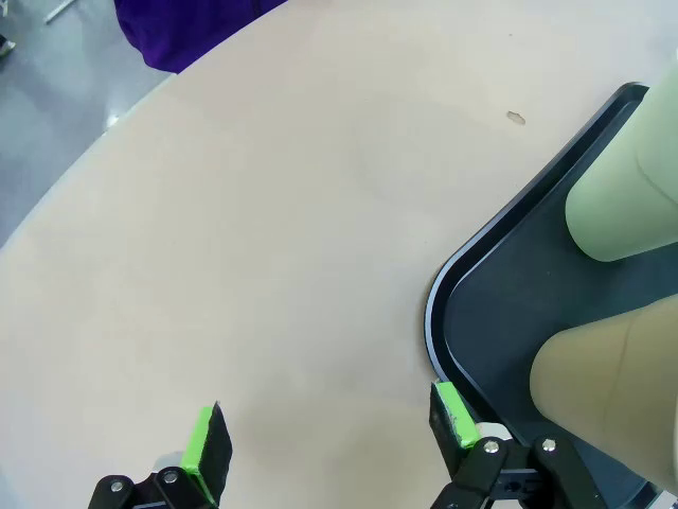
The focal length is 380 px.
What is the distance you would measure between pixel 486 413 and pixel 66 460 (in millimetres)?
321

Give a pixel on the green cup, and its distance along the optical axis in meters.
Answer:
[624, 202], 0.165 meters

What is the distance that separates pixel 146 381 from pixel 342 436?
0.456 ft

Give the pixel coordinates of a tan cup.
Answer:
(610, 387)

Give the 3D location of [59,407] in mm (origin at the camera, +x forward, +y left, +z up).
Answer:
(238, 220, -117)

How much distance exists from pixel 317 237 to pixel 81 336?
198 mm

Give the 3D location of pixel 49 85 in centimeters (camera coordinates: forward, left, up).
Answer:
(148.7, 151.6, 93.9)

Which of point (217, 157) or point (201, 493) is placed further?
point (217, 157)

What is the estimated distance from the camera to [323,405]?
0.744 ft

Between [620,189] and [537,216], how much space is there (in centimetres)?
7.2

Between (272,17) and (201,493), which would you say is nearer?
(201,493)

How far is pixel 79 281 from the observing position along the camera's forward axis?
0.257 metres

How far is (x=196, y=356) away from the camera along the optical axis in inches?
9.40

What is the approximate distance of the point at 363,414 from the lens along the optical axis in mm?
224

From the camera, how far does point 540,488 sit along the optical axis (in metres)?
0.078

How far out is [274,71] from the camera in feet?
0.915

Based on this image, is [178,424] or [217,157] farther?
[217,157]

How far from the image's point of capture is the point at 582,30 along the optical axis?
0.273m

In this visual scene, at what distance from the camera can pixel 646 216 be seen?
0.500ft
